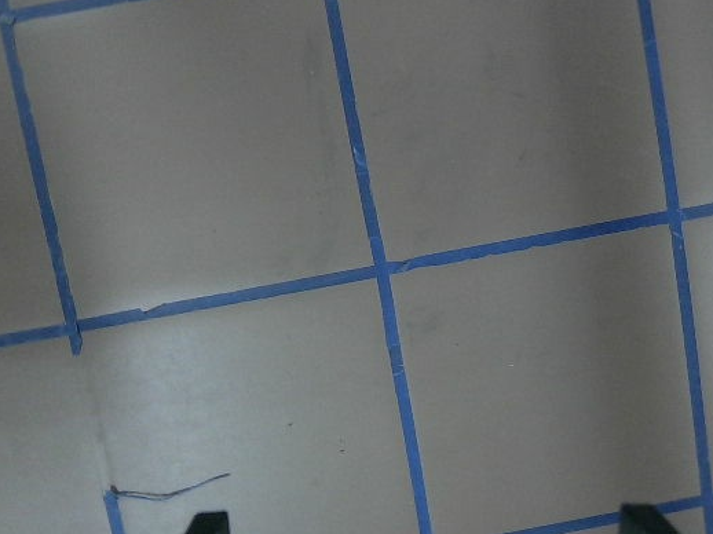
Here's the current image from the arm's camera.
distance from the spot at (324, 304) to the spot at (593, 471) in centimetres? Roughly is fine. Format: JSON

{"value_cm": 26}

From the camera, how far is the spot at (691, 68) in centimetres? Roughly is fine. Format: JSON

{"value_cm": 50}

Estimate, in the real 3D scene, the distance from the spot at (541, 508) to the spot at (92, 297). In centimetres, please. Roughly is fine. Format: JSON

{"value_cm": 40}

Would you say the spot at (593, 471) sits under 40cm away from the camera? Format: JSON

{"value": false}

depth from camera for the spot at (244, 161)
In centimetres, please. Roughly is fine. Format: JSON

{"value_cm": 50}

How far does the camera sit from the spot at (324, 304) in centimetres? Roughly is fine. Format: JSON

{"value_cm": 51}

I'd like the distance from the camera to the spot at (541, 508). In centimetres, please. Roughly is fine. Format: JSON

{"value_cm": 52}

